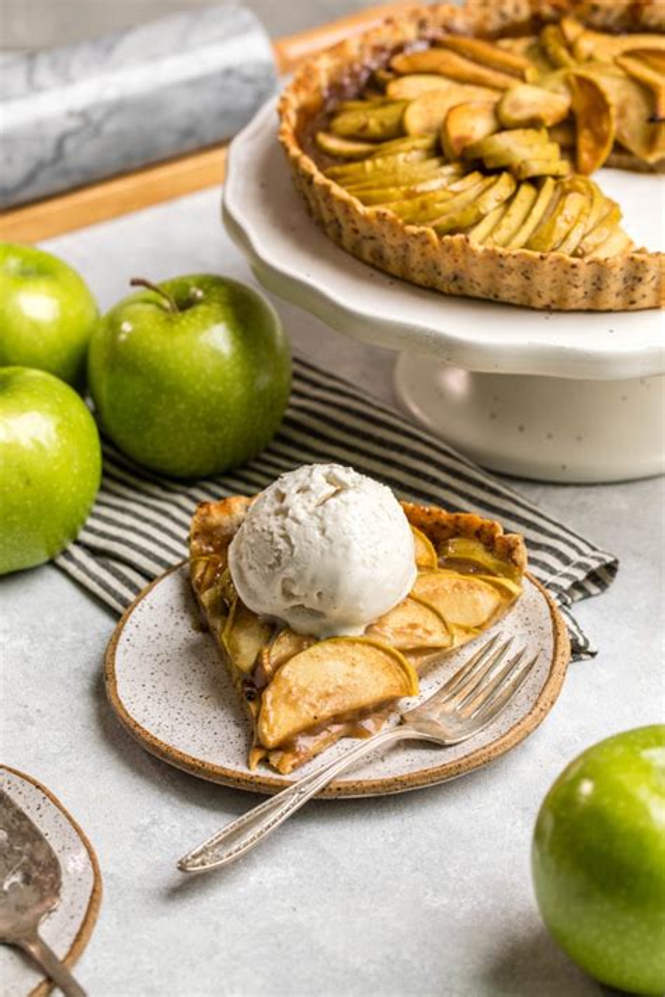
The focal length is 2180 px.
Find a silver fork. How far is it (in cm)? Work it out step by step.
Position in the image: (417, 722)
Endpoints: (178, 868), (538, 655)
Apparent size = sqrt((538 - 178)^2 + (868 - 655)^2) = 418 px
Physical size ≈ 14.5 cm
Distance from the camera = focal length * physical size / apparent size = 2180 * 14.5 / 418 = 75.6 cm
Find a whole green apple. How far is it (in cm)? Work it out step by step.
Position in the image: (191, 375)
Endpoints: (107, 432), (277, 314)
Apparent size = sqrt((277 - 107)^2 + (432 - 314)^2) = 207 px
Physical size ≈ 8.7 cm
Distance from the camera = focal length * physical size / apparent size = 2180 * 8.7 / 207 = 91.6 cm
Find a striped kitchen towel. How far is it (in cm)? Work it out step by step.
Position in the image: (321, 435)
Endpoints: (98, 498), (616, 561)
Apparent size = sqrt((616 - 98)^2 + (561 - 498)^2) = 522 px
Physical size ≈ 22.0 cm
Distance from the camera = focal length * physical size / apparent size = 2180 * 22.0 / 522 = 91.9 cm
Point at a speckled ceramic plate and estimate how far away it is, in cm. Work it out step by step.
Position in the image: (215, 718)
Endpoints: (110, 689), (552, 706)
Apparent size = sqrt((552 - 110)^2 + (706 - 689)^2) = 442 px
Physical size ≈ 15.8 cm
Distance from the camera = focal length * physical size / apparent size = 2180 * 15.8 / 442 = 77.9 cm
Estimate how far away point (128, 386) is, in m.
0.917
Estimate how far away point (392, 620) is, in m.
0.788
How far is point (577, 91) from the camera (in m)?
0.965
